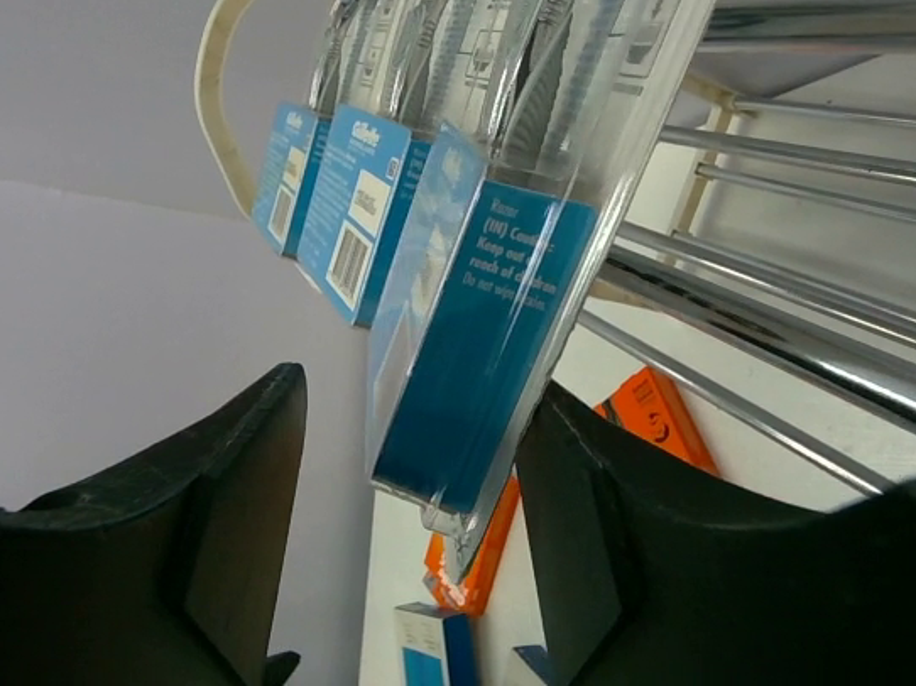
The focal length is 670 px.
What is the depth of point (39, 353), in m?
0.857
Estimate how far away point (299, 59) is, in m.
0.549
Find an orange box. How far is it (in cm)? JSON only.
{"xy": [467, 597], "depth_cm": 72.3}
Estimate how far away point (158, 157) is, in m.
0.798
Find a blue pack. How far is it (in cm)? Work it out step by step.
Position in the image: (372, 157)
Edges: (327, 296), (386, 118)
Size in the image = √((386 - 327)² + (296 - 118)²) = 188 px
Physical size ≈ 7.1 cm
Distance from the camera = focal length · physical size / size in the image = 670 · 7.1 / 188 = 25.3 cm
